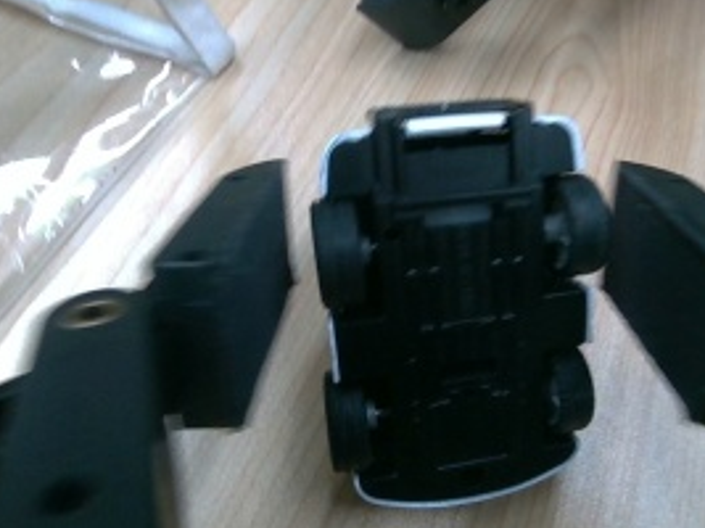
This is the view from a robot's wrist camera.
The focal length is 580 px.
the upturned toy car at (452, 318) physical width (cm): 3.8
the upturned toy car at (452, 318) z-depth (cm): 9.2
